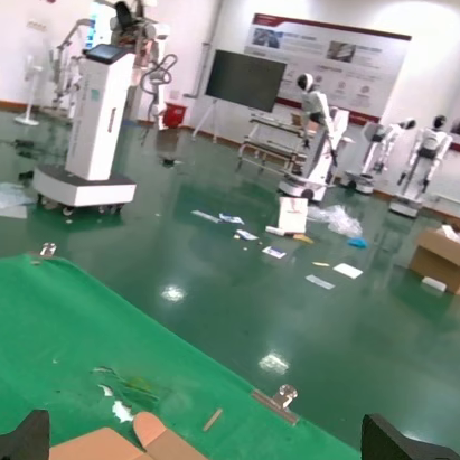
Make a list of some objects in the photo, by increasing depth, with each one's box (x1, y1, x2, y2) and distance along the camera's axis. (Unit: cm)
- metal binder clip: [252, 385, 299, 425]; 64.3 cm
- metal binder clip: [30, 243, 58, 265]; 91.8 cm
- black display screen: [85, 44, 129, 65]; 286.6 cm
- white mobile robot: [34, 45, 137, 216]; 298.6 cm
- white paper sheet: [334, 263, 363, 279]; 348.4 cm
- clear plastic bag: [308, 205, 363, 238]; 466.3 cm
- white mobile robot: [279, 74, 349, 203]; 487.6 cm
- white humanoid robot: [389, 115, 452, 218]; 554.6 cm
- white humanoid robot: [341, 119, 416, 195]; 596.7 cm
- red and white poster: [245, 13, 411, 124]; 609.3 cm
- black display screen: [206, 50, 287, 112]; 622.9 cm

